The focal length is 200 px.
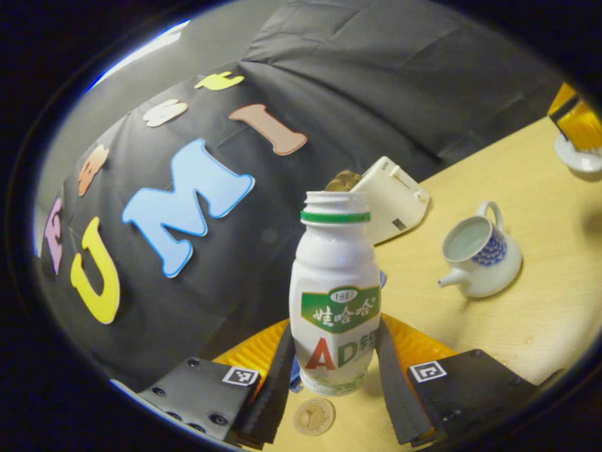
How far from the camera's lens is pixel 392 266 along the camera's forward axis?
0.43 m

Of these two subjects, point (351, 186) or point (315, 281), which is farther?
point (351, 186)

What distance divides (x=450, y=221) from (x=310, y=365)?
40.6 cm

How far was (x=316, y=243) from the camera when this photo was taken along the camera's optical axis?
93mm

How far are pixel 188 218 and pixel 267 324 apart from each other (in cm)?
37.8

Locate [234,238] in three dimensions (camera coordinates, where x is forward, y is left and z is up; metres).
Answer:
(0.509, 0.175, -0.035)

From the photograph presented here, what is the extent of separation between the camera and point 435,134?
0.55m

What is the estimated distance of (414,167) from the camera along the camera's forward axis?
70.2 centimetres

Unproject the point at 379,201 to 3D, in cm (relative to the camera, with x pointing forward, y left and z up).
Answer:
(41.9, -17.1, 6.1)

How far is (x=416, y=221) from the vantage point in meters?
0.41

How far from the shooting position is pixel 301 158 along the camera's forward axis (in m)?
0.64

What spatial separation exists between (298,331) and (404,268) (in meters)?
0.35

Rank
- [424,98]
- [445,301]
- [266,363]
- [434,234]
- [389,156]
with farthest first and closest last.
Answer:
[389,156], [424,98], [434,234], [445,301], [266,363]

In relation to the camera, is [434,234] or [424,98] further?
[424,98]

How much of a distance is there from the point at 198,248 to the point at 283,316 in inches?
11.83

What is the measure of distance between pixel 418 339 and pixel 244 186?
552 mm

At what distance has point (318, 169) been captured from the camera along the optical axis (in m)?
0.65

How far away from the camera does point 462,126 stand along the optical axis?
1.353 feet

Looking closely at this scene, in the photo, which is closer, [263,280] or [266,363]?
[266,363]

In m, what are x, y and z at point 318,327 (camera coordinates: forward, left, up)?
(0.091, -0.007, -0.058)

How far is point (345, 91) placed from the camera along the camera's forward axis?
2.119ft

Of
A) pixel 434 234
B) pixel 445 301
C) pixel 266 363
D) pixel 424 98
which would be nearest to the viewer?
pixel 266 363

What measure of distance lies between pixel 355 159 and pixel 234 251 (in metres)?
0.56
